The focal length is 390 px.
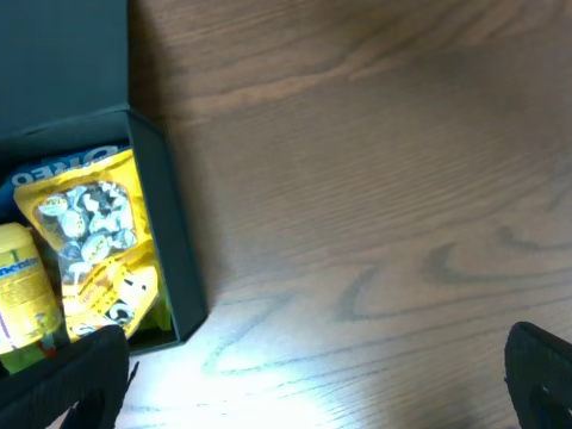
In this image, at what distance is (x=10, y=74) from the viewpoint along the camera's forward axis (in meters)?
0.33

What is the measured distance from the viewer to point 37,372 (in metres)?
0.07

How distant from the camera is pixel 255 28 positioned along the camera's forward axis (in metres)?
0.38

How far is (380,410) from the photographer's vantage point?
36.4 centimetres

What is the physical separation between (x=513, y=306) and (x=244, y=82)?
0.34 meters

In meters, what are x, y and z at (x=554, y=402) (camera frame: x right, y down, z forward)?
(0.053, 0.037, 0.073)

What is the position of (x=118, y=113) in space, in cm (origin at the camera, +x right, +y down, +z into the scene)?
(-12.5, -7.6, 29.8)

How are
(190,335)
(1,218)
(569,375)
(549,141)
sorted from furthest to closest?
(549,141)
(1,218)
(190,335)
(569,375)

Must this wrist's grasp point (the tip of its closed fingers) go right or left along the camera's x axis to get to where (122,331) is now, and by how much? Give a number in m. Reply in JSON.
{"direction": "left", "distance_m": 0.047}

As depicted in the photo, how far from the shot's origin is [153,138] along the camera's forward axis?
34.1cm

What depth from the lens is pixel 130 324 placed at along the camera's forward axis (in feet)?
1.02

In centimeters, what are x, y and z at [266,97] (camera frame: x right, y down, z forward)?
(-1.8, -11.3, 37.3)

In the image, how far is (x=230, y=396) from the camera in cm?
36.9

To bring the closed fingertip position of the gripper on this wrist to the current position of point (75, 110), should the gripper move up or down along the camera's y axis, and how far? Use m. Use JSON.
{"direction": "up", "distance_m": 0.113}

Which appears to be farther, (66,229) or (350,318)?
(350,318)

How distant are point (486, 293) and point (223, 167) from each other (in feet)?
0.93

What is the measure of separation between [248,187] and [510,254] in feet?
0.86

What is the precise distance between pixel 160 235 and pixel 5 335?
0.15m

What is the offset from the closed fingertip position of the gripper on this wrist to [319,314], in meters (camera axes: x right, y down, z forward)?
(0.027, 0.060, 0.273)

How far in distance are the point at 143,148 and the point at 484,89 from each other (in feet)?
1.05

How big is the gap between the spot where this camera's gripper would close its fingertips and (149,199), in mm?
237

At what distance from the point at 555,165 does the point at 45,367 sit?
43.1 centimetres

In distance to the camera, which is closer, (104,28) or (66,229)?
(66,229)

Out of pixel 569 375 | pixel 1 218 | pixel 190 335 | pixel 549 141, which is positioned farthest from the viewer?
pixel 549 141

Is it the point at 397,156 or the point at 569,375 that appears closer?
the point at 569,375

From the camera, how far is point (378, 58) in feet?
1.22

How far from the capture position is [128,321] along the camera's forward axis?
312mm
